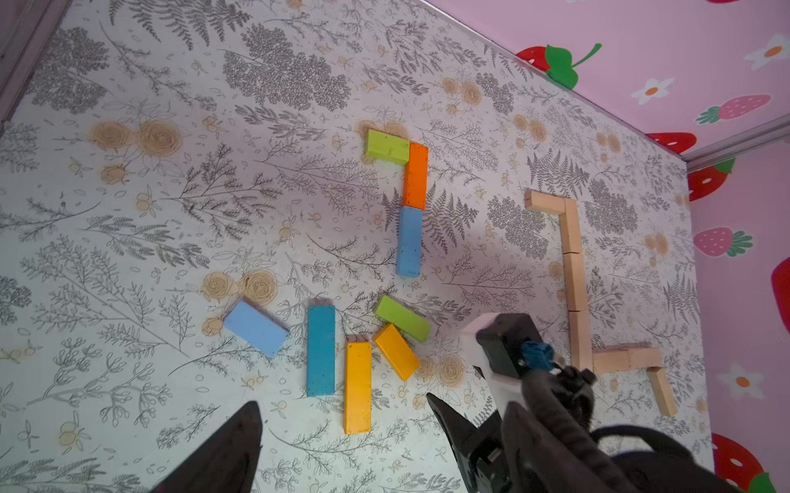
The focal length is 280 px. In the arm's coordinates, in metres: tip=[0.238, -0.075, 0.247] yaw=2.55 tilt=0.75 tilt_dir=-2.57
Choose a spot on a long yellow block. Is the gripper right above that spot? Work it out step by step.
Long yellow block: at (358, 350)
Spot straight below the gripper: (313, 348)
Error right in the picture ~ 0.050 m
Error up in the picture ~ -0.003 m
Picture right, in the arm's axes = (cos(yaw), sin(yaw)) = (cos(2.55), sin(2.55)) = (-0.830, 0.558)
Picture up, in the arm's axes = (-sin(yaw), cos(yaw)) = (-0.558, -0.830)
Move = error right * picture right + error up * picture up = 0.050 * (-0.830, 0.558) + (-0.003) * (-0.558, -0.830) = (-0.040, 0.030) m
Goal = tip + move = (0.238, -0.075) + (-0.040, 0.030) = (0.198, -0.045) m
Length of the move = sqrt((-0.040)**2 + 0.030**2) = 0.050 m
Lined up (within 0.02 m)? 0.050 >= 0.02, so no
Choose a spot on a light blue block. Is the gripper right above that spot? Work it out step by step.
Light blue block: at (410, 230)
Spot straight below the gripper: (313, 348)
Error right in the picture ~ 0.115 m
Error up in the picture ~ 0.135 m
Picture right, in the arm's axes = (cos(yaw), sin(yaw)) = (cos(2.55), sin(2.55)) = (-0.830, 0.558)
Picture up, in the arm's axes = (-sin(yaw), cos(yaw)) = (-0.558, -0.830)
Move = error right * picture right + error up * picture up = 0.115 * (-0.830, 0.558) + 0.135 * (-0.558, -0.830) = (-0.171, -0.048) m
Goal = tip + move = (0.238, -0.075) + (-0.171, -0.048) = (0.067, -0.123) m
Length of the move = sqrt((-0.171)**2 + (-0.048)**2) = 0.178 m
Lined up (within 0.02 m)? 0.178 >= 0.02, so no
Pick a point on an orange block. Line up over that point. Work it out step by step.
Orange block: at (415, 185)
Spot straight below the gripper: (313, 348)
Error right in the picture ~ 0.124 m
Error up in the picture ~ 0.195 m
Picture right, in the arm's axes = (cos(yaw), sin(yaw)) = (cos(2.55), sin(2.55)) = (-0.830, 0.558)
Picture up, in the arm's axes = (-sin(yaw), cos(yaw)) = (-0.558, -0.830)
Move = error right * picture right + error up * picture up = 0.124 * (-0.830, 0.558) + 0.195 * (-0.558, -0.830) = (-0.212, -0.093) m
Goal = tip + move = (0.238, -0.075) + (-0.212, -0.093) = (0.026, -0.168) m
Length of the move = sqrt((-0.212)**2 + (-0.093)**2) = 0.232 m
Lined up before moving (within 0.02 m)? 0.232 >= 0.02, so no
